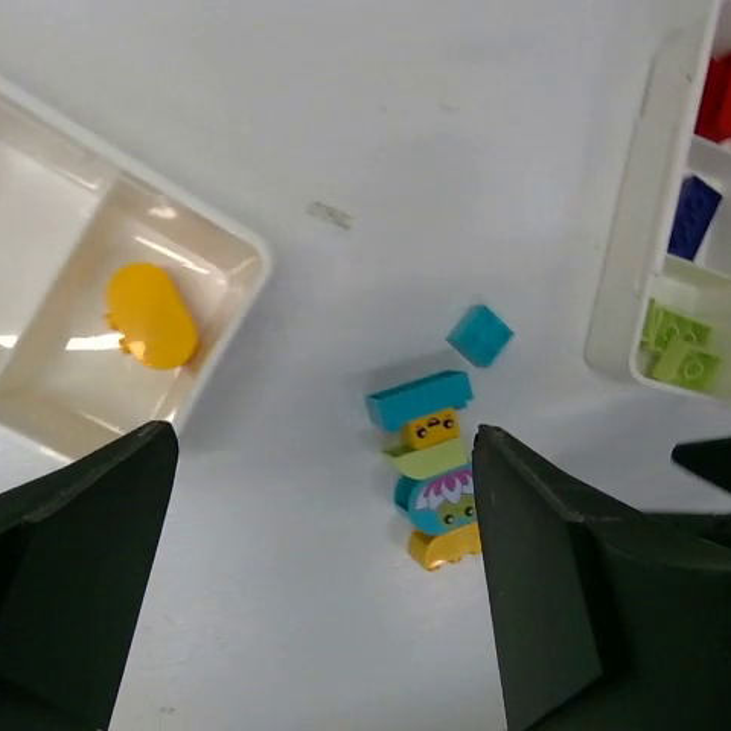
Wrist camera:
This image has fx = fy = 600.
Relative to the lime green lego at pixel x=684, y=366, is the camera's pointing error a rightward one?
no
Is there more horizontal room between the lime green lego at pixel x=684, y=366 and the right edge of the photo than between it and the left edge?
no
